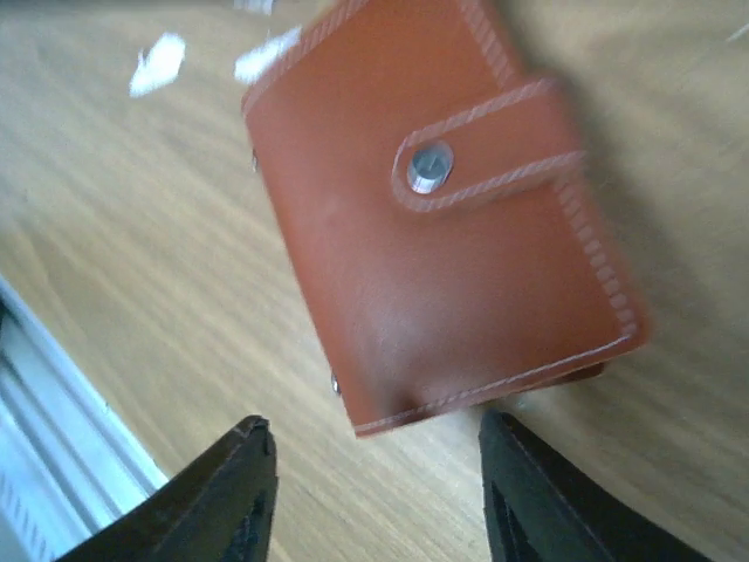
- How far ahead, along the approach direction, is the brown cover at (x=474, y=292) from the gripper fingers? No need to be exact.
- I'd say 2 cm.
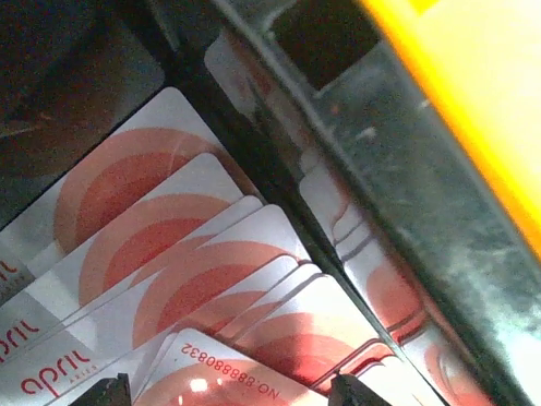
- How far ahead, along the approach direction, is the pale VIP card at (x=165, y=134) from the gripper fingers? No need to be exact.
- I'd say 3 cm.
